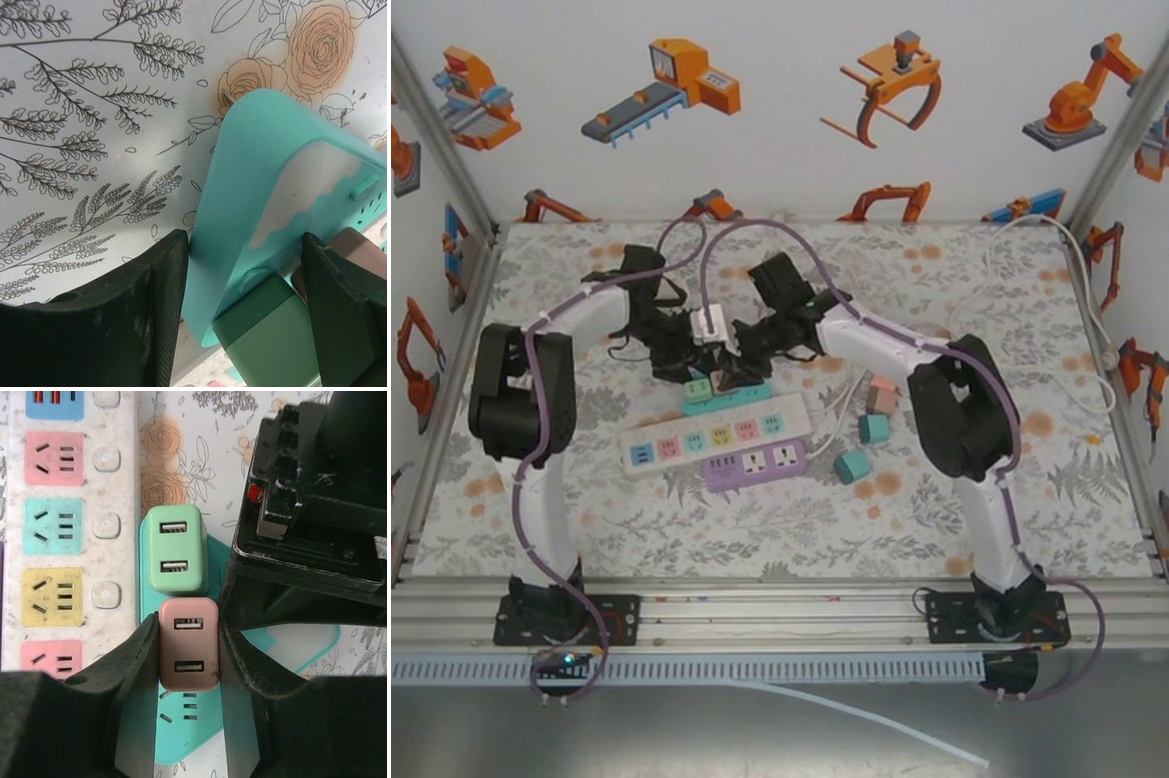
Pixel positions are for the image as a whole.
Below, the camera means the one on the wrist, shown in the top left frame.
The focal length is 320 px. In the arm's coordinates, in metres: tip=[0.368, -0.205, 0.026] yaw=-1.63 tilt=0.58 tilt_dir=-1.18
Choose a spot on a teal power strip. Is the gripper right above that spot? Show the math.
Teal power strip: at (252, 165)
Where the gripper would land: (243, 237)
Error right in the picture ≈ -0.007 m, ignoring height (the point only appears right of the landing spot because of the viewpoint)
Error up in the picture ≈ 0.051 m
Picture right, in the arm's axes = (cos(yaw), sin(yaw)) = (cos(-1.63), sin(-1.63)) = (-0.059, -0.998)
Picture up, in the arm's axes = (-sin(yaw), cos(yaw)) = (0.998, -0.059)
Move = error right × picture right + error up × picture up = -0.007 × (-0.059, -0.998) + 0.051 × (0.998, -0.059) = (0.051, 0.004) m
New position = tip + move = (0.368, -0.205) + (0.051, 0.004) = (0.419, -0.201) m
Length of the move = √(0.051² + 0.004²) = 0.051 m
Lined up (within 0.02 m)? 0.051 ≥ 0.02, so no
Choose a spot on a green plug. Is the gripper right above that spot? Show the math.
Green plug: at (276, 335)
Where the gripper would land: (243, 237)
Error right in the picture ≈ -0.007 m, ignoring height (the point only appears right of the landing spot because of the viewpoint)
Error up in the picture ≈ -0.021 m
Picture right, in the arm's axes = (cos(yaw), sin(yaw)) = (cos(-1.63), sin(-1.63)) = (-0.059, -0.998)
Picture up, in the arm's axes = (-sin(yaw), cos(yaw)) = (0.998, -0.059)
Move = error right × picture right + error up × picture up = -0.007 × (-0.059, -0.998) + (-0.021) × (0.998, -0.059) = (-0.021, 0.008) m
New position = tip + move = (0.368, -0.205) + (-0.021, 0.008) = (0.347, -0.197) m
Length of the move = √((-0.021)² + 0.008²) = 0.022 m
Lined up (within 0.02 m)? 0.022 ≥ 0.02, so no
